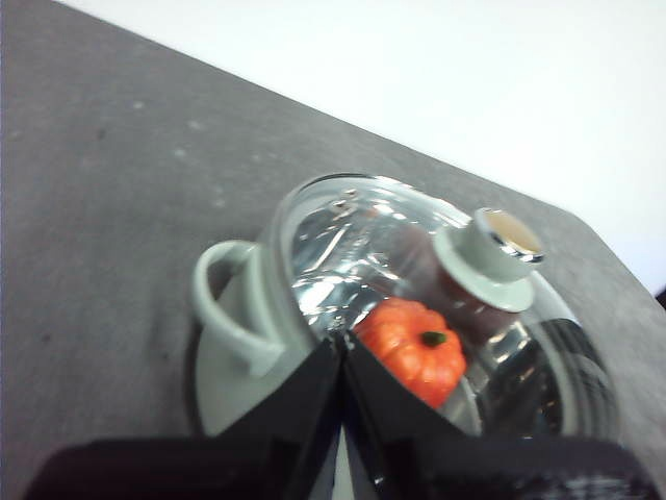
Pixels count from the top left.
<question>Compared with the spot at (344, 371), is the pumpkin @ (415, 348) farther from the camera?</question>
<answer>yes</answer>
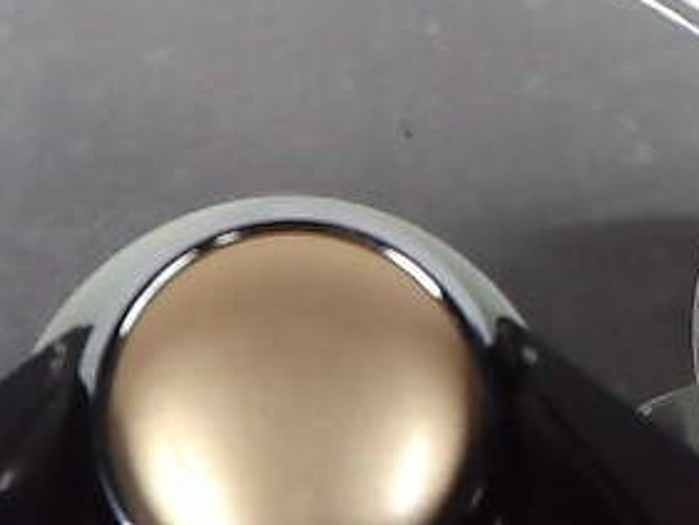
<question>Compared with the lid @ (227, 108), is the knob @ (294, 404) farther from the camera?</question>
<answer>no</answer>
